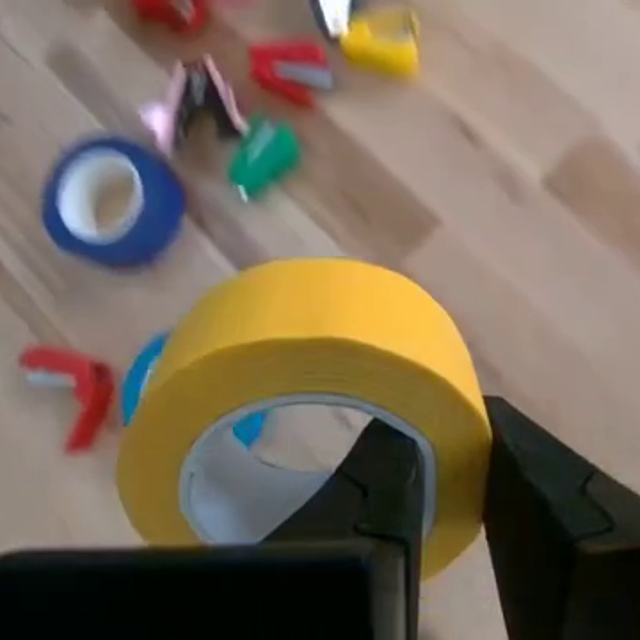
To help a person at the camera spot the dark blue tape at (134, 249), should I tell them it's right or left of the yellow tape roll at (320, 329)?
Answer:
Left.
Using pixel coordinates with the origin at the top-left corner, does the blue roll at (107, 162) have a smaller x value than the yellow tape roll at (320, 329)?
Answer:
Yes.
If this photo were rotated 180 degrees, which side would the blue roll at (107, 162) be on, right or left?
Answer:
Right.
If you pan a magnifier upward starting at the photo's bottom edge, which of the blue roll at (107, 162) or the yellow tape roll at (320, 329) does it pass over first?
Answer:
The yellow tape roll.
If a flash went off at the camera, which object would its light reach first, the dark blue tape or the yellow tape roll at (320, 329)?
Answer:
The yellow tape roll.
